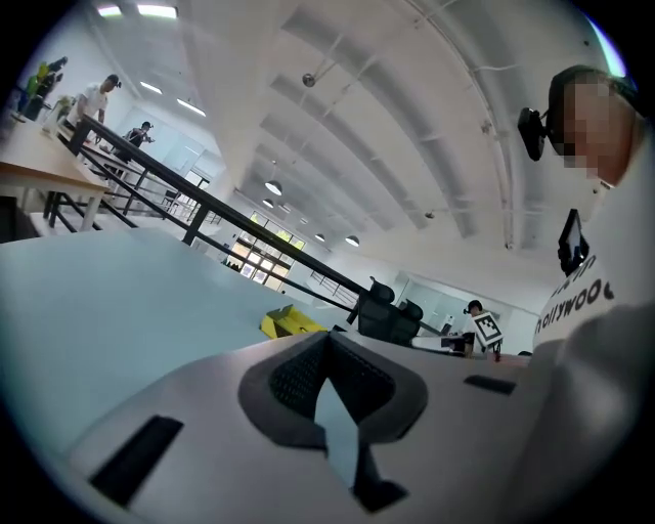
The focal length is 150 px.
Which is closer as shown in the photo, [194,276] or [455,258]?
[194,276]

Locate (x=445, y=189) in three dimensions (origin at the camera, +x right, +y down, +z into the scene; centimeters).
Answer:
(241.2, -142.2, 255.5)

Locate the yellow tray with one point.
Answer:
[290, 325]

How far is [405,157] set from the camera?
8.428 ft

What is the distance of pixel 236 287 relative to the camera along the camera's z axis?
1.835ft

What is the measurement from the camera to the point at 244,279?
680 mm

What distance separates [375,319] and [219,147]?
446.7 centimetres

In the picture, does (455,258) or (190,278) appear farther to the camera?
(455,258)

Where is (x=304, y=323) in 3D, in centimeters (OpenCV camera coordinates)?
(-8.8, 24.4, 55.2)

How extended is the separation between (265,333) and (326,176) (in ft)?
15.59

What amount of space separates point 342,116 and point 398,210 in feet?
9.59

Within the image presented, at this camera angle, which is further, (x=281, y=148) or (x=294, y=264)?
(x=294, y=264)

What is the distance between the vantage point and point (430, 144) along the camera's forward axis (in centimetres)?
199.1

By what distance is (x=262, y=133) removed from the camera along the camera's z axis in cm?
353.0

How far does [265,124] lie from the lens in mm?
3215

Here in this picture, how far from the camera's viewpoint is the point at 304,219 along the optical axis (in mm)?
7171

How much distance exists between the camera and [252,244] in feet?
23.36

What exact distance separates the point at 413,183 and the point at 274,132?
385.6 centimetres
